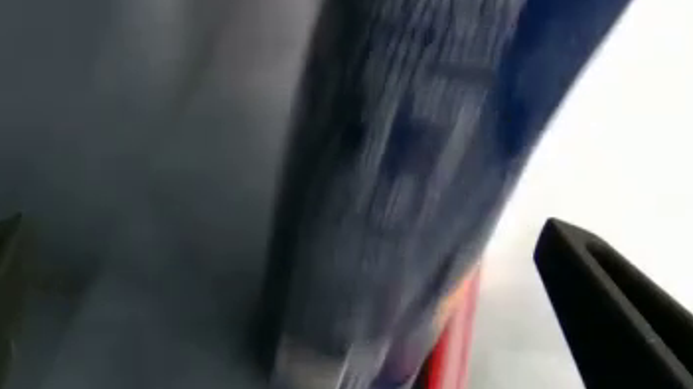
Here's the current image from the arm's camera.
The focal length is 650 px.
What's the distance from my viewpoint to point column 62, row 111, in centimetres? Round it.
It's about 32 cm away.
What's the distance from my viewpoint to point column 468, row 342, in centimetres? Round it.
It's about 27 cm away.
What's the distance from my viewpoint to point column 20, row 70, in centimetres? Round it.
It's about 33 cm away.
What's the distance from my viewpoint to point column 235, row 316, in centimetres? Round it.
It's about 26 cm away.
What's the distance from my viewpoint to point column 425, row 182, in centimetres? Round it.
It's about 14 cm away.
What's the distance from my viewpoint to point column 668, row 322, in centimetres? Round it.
It's about 11 cm away.
